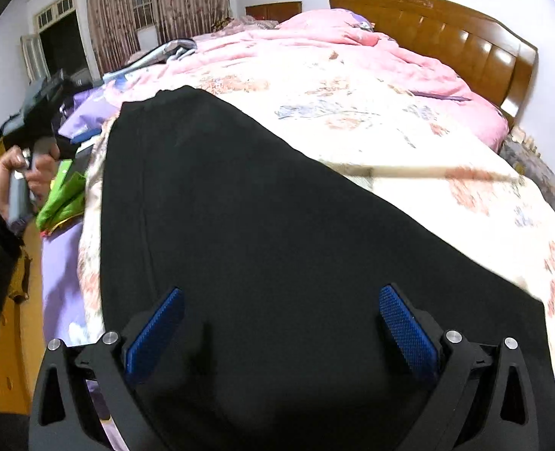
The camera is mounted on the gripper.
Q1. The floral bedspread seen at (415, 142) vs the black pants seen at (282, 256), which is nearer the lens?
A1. the black pants

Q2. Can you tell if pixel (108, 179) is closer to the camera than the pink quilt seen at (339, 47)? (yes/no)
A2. yes

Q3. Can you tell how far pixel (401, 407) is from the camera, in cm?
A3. 8.3 centimeters

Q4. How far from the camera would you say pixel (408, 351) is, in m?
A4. 0.072 meters

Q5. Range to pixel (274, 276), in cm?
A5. 15.0 centimeters

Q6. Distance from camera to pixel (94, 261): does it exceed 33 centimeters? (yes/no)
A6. no

